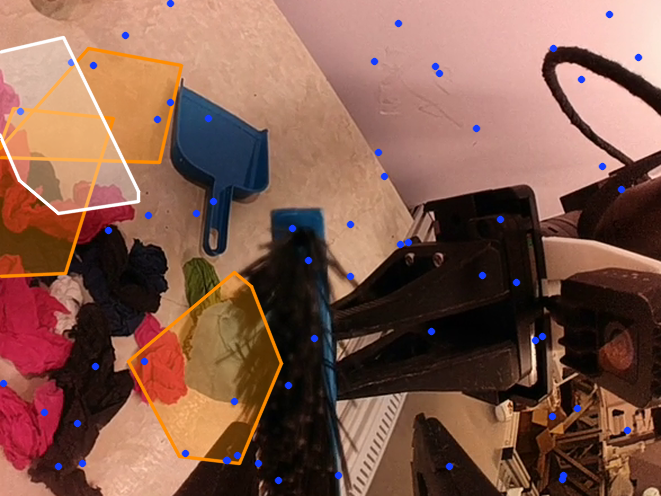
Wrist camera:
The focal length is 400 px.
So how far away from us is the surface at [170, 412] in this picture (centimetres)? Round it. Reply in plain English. Somewhere near 27 centimetres.
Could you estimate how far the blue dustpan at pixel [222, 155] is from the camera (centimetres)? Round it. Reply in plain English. Maybe 40 centimetres.
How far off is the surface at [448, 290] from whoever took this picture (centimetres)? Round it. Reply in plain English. Around 14 centimetres.
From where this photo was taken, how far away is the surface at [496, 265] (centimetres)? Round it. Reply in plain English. Maybe 15 centimetres.
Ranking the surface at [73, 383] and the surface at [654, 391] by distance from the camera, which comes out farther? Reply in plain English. It's the surface at [73, 383].
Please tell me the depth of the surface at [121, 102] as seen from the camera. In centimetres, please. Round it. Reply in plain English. Close to 32 centimetres.
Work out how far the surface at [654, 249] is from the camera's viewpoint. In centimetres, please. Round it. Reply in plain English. Close to 14 centimetres.
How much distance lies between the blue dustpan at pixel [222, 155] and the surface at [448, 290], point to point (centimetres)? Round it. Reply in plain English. Just about 32 centimetres.
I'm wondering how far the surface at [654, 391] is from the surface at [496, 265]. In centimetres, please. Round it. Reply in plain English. 8 centimetres or so.
